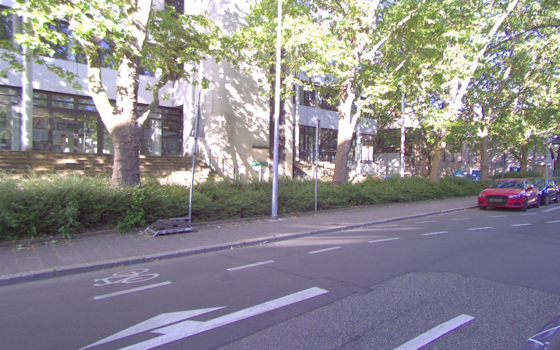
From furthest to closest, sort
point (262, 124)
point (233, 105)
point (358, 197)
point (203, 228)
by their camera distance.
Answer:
1. point (262, 124)
2. point (233, 105)
3. point (358, 197)
4. point (203, 228)

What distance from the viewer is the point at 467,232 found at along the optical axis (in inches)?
355

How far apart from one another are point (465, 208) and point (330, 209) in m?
7.43

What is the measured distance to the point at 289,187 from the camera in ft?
40.2

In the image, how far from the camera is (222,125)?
19.0 metres

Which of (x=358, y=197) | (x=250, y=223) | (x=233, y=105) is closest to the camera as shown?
(x=250, y=223)

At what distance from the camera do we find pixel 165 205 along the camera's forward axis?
8669mm

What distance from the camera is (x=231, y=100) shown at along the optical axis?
19.2m

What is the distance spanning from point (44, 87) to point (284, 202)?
14.5 meters

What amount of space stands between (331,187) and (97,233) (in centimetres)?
876

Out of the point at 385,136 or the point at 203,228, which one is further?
the point at 385,136

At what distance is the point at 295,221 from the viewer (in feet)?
33.3

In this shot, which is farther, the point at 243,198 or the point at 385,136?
the point at 385,136

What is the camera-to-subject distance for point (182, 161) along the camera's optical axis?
1740 cm

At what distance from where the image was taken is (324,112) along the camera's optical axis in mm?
31790

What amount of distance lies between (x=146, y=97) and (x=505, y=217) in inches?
755

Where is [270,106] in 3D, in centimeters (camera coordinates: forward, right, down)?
(2113, -58, -412)

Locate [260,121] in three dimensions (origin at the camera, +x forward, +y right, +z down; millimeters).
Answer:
(20598, -1190, -3117)

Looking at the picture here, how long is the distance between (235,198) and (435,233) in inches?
222

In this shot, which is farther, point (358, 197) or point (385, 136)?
point (385, 136)

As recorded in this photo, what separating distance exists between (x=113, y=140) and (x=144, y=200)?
1705 millimetres

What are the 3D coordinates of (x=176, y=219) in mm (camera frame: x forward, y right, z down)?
(8186, -2520, 1038)

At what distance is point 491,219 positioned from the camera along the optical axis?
11.8 m
